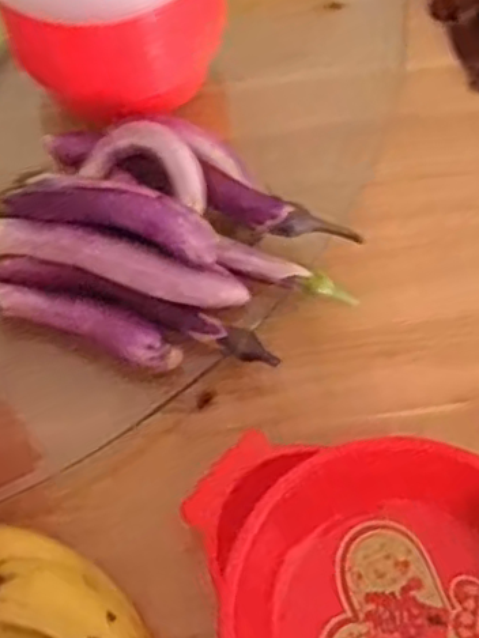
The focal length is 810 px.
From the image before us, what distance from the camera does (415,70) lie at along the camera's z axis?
2.262 ft

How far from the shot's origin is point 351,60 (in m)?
0.71

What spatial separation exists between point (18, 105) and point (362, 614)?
1.668 ft

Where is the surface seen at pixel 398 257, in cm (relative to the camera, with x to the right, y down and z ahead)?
(12.5, -4.9, 64.1)

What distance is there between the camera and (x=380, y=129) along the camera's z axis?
66.7 centimetres

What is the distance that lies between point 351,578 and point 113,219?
262 millimetres

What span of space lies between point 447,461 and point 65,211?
0.29m

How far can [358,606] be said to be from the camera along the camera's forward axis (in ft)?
1.55

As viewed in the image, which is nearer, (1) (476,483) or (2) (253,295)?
(1) (476,483)

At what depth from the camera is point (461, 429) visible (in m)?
0.56

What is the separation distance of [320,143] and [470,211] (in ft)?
0.45

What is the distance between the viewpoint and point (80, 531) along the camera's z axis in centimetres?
56.5

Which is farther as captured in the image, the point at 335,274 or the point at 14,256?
the point at 335,274

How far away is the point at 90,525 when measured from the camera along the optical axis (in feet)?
1.86

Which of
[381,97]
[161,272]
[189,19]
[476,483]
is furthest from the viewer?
[381,97]

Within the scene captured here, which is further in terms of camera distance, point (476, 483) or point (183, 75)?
point (183, 75)

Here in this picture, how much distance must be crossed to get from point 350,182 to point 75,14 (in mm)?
256

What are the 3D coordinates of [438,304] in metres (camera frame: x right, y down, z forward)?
(0.155, -0.013, 0.635)

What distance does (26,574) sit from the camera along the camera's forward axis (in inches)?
17.06

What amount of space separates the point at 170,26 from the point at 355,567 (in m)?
0.40

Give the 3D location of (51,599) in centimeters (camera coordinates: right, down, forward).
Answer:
(-9.8, 14.5, 43.0)

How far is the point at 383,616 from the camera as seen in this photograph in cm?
46.7

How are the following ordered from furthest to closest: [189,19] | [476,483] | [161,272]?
1. [189,19]
2. [161,272]
3. [476,483]
